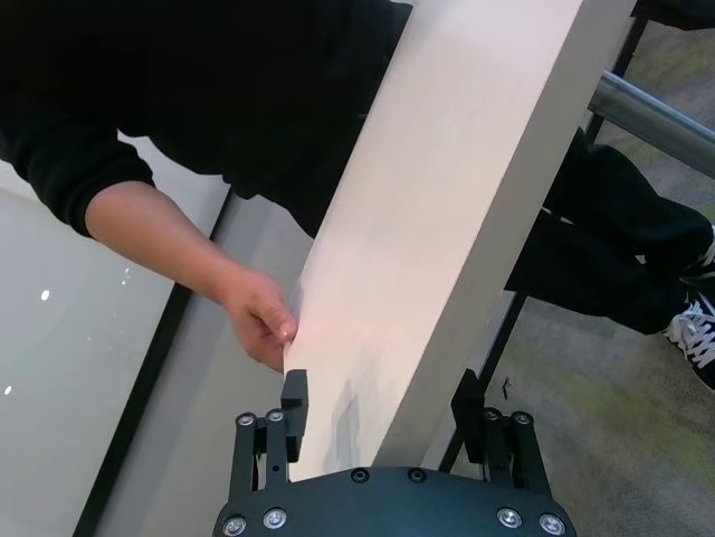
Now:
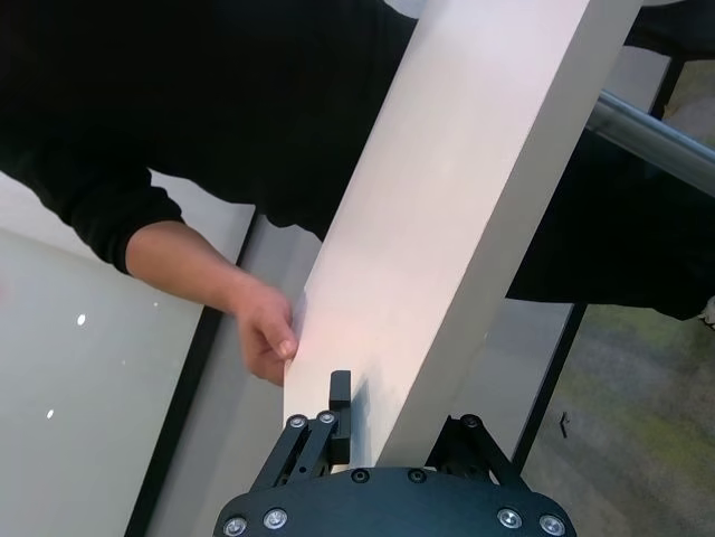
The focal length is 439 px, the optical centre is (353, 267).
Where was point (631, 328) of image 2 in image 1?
hidden
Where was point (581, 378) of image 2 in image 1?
[523, 347]
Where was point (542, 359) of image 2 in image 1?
[490, 332]
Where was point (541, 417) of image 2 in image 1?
[488, 384]
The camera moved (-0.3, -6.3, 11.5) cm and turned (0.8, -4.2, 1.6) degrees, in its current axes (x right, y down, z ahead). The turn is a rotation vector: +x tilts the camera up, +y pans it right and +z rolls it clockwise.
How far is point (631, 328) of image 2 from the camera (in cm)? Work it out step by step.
Match in image 1: hidden, so can't triangulate
Depth by eye ≈ 123.4 cm
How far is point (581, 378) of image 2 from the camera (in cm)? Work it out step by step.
Match in image 1: (523, 347)
Lens distortion: small
Corrected for the turn = (523, 347) rotated by (-0.8, 4.2, -1.6) degrees = (564, 351)
Shift in y = 351 − 378 = -27 px
Pixels from centre = 351 − 267 = 84 px
Depth = (focal length × move down − pixels from centre × move ahead) ÷ shift = (439 × (-6.3) − 84 × 11.5) ÷ (-27) = (-2765.7 − 966) ÷ (-27) = -3731.7 ÷ (-27) = 138.2 cm
